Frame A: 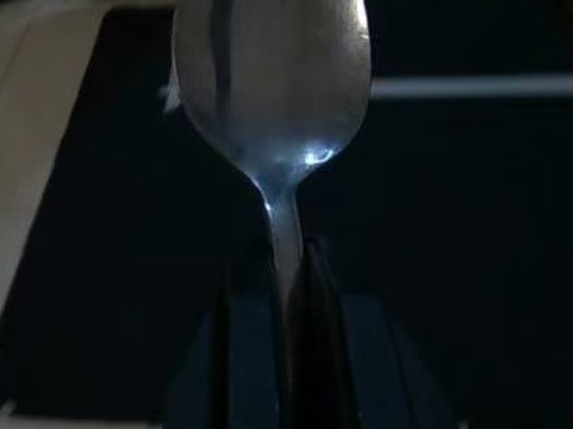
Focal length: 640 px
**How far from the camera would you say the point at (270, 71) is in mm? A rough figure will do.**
approximately 119 mm

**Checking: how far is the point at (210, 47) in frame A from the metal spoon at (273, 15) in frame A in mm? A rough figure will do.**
approximately 13 mm

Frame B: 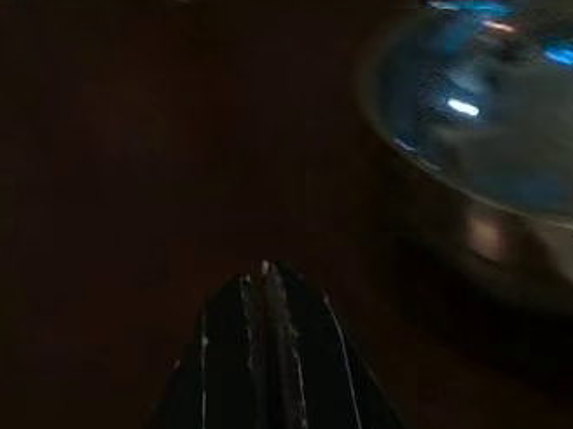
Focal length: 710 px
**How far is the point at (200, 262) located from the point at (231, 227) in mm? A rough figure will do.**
approximately 23 mm

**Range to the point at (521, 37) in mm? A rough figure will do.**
approximately 289 mm

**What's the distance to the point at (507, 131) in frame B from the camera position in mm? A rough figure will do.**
approximately 274 mm

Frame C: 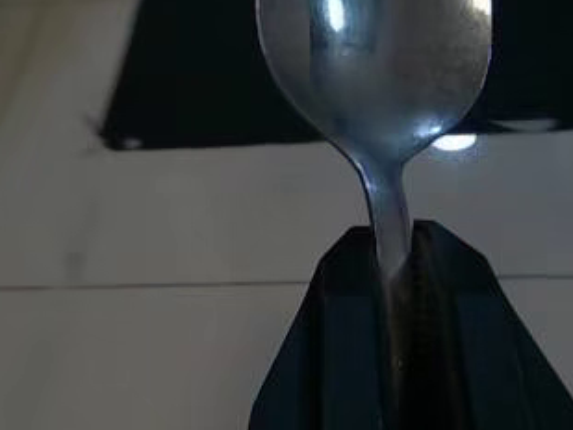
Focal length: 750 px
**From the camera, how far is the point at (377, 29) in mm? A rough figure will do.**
approximately 116 mm

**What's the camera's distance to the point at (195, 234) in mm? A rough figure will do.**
approximately 937 mm

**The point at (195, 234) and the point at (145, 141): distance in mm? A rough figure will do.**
approximately 176 mm

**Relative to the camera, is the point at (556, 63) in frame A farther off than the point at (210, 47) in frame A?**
yes

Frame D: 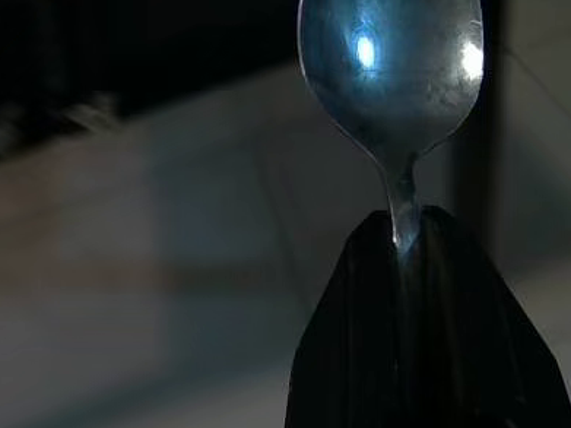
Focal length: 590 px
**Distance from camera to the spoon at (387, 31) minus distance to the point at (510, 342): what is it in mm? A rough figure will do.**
approximately 40 mm

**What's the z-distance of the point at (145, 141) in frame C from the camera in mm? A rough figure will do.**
approximately 1034 mm

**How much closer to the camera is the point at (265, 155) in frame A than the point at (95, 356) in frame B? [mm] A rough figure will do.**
133 mm

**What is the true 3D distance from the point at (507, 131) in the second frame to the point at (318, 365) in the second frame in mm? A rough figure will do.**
approximately 210 mm

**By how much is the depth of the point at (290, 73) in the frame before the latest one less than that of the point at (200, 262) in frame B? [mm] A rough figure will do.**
163 mm

